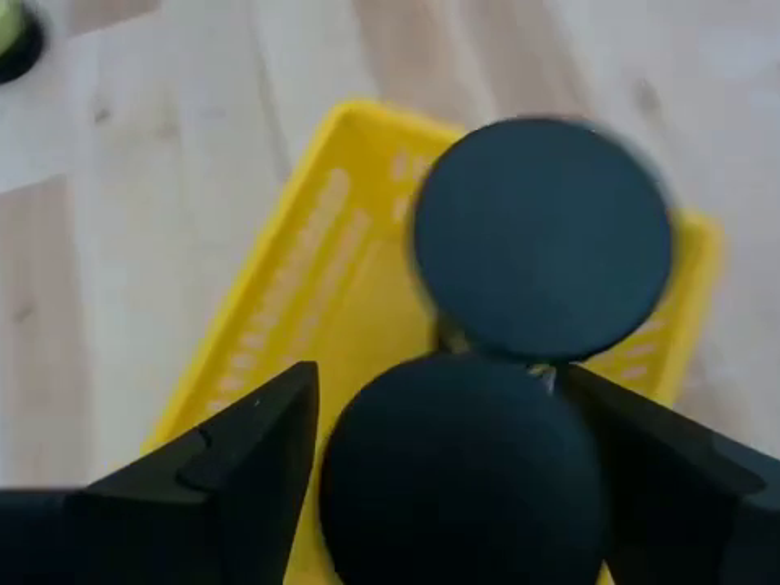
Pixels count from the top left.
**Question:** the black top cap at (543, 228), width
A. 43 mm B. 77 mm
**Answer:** A. 43 mm

